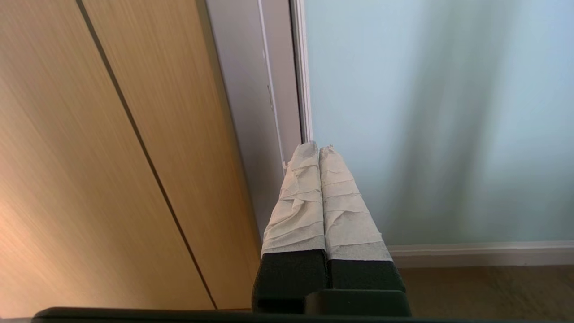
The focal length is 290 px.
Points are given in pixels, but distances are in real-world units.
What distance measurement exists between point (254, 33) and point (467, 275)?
853 mm

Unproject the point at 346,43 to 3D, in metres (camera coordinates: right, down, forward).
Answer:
(0.107, -0.221, 0.537)

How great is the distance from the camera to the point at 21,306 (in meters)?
0.678

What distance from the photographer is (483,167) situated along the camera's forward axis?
0.679 metres

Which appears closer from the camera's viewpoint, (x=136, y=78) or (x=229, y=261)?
(x=136, y=78)

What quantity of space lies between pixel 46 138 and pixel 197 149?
22.1 cm

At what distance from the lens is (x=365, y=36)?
52.9 centimetres

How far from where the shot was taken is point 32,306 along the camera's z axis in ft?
2.224

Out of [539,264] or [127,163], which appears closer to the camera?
[127,163]

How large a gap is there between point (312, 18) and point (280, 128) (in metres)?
0.212

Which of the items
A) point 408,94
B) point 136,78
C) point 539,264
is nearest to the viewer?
point 136,78

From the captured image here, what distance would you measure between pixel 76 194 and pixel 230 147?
0.281 metres

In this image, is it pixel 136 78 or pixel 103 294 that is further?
pixel 103 294

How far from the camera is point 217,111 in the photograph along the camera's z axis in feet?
1.455

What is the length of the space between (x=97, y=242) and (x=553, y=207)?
1.055 metres

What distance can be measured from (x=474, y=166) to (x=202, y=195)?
1.987 ft

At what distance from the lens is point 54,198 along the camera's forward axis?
503mm

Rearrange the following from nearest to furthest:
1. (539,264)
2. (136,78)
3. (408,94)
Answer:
(136,78), (408,94), (539,264)

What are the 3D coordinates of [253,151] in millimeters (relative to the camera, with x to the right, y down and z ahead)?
(-72, -28, 618)

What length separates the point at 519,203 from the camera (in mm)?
737

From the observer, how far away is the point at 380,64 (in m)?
0.557

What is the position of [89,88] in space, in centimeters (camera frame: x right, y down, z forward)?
(-27.5, -10.6, 40.5)

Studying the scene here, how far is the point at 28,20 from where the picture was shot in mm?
359
